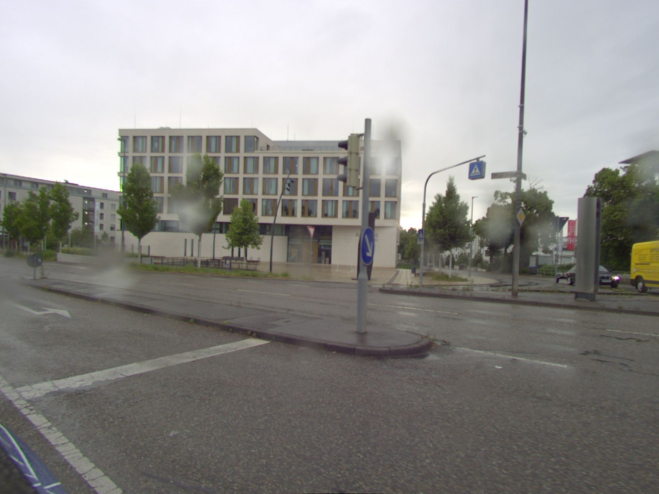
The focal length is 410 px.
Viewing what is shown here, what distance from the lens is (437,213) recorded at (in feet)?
99.3

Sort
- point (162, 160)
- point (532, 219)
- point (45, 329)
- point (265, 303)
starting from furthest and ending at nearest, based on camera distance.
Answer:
point (162, 160) > point (532, 219) > point (265, 303) > point (45, 329)

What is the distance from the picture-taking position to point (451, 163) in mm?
21802

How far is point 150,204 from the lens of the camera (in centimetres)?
3310

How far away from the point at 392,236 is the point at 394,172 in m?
9.36

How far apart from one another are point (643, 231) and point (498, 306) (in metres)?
35.4

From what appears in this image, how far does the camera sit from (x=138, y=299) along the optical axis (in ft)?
35.8

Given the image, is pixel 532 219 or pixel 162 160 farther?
pixel 162 160

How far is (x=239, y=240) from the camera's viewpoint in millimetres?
42089

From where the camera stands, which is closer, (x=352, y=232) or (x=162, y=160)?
(x=352, y=232)

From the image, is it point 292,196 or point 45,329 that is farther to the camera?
point 292,196

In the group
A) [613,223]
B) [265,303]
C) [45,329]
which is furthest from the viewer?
[613,223]

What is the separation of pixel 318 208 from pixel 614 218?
3850cm

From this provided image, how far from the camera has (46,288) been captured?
15.2 metres

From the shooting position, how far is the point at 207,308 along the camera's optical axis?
30.4 feet

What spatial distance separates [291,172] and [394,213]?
1741 centimetres

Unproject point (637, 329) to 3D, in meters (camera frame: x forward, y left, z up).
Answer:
(7.37, -5.68, -1.48)

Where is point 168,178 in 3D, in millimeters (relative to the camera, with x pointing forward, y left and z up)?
(68878, 26568, 11015)

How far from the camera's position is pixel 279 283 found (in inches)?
734

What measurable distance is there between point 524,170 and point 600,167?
35259 millimetres

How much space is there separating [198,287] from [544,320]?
1269 cm

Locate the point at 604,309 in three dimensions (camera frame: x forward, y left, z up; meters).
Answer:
(10.02, -6.85, -1.52)

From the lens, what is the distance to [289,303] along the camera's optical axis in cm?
1096
